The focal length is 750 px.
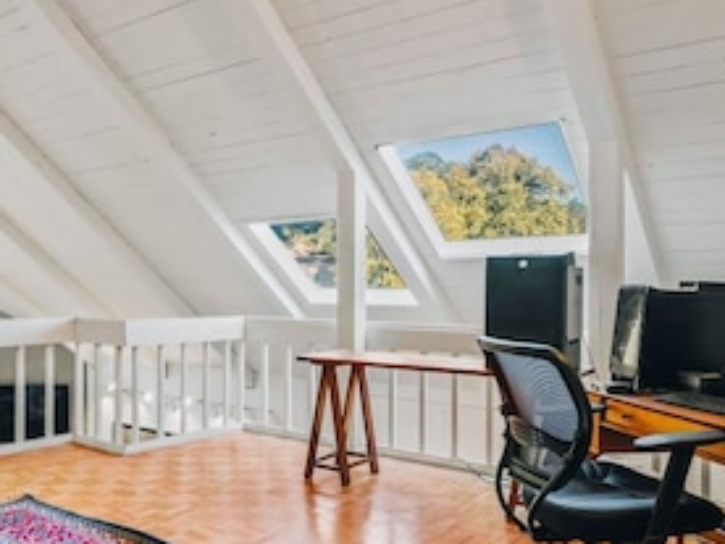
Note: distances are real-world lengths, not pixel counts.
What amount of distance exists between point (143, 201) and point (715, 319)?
3935mm

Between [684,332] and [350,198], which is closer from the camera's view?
[684,332]

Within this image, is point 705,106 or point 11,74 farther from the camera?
point 11,74

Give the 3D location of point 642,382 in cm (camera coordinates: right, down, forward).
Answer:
(103, 43, 304)

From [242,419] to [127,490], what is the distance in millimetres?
1818

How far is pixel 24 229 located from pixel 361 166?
11.9 ft

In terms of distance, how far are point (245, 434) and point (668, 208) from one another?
9.92 ft

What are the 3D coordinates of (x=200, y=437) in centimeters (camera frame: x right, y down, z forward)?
(-113, 114, 505)

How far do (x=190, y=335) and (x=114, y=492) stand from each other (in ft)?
5.00

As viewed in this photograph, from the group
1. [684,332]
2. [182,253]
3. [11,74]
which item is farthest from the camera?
[182,253]

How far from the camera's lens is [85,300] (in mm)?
7403

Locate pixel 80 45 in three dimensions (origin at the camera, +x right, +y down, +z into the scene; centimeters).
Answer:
(-166, -131, 426)

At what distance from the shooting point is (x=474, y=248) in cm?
482

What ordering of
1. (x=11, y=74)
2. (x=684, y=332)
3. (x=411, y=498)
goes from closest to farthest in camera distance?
(x=684, y=332)
(x=411, y=498)
(x=11, y=74)

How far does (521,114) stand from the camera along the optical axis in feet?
13.0

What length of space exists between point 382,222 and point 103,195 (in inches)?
88.5

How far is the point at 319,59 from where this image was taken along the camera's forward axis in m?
4.04

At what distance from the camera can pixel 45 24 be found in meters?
4.15

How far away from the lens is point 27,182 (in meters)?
5.78

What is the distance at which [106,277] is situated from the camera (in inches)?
266

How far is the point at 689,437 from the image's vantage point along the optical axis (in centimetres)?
214

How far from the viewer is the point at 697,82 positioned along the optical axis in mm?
3446
